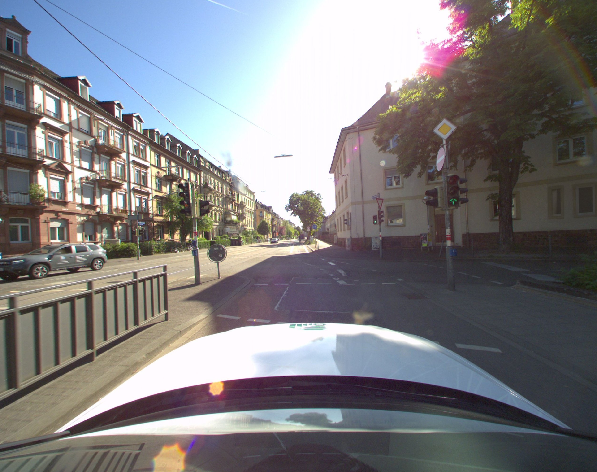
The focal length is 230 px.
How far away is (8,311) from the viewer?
6.88 ft

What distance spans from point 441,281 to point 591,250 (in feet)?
10.4

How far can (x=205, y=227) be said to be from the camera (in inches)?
1423

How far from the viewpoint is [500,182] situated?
39.3 feet

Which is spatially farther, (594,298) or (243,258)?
(243,258)

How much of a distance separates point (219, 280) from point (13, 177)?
22865 mm

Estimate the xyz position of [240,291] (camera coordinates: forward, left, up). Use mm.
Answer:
(6697, 1680, -1598)

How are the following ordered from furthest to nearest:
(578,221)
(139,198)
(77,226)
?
(139,198) > (77,226) > (578,221)

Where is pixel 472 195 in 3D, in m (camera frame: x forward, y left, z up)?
(15.61, -12.14, 2.75)

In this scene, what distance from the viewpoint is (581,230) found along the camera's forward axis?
41.2ft

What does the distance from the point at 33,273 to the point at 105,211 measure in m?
17.7

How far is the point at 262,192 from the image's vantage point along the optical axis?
69.3 feet

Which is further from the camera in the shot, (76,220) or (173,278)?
(76,220)

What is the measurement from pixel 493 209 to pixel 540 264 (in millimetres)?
7741

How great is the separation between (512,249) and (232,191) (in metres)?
64.9

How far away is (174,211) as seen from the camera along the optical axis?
1302 inches

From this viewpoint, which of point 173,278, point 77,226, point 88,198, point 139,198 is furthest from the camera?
point 139,198

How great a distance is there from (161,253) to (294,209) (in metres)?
34.1

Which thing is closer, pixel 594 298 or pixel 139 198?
pixel 594 298

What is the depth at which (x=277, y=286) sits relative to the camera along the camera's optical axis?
7269 mm

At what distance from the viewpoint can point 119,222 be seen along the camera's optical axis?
1059 inches

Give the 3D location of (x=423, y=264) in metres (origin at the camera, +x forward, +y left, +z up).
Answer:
(10.70, -5.96, -1.33)

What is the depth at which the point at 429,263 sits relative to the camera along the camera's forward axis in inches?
428
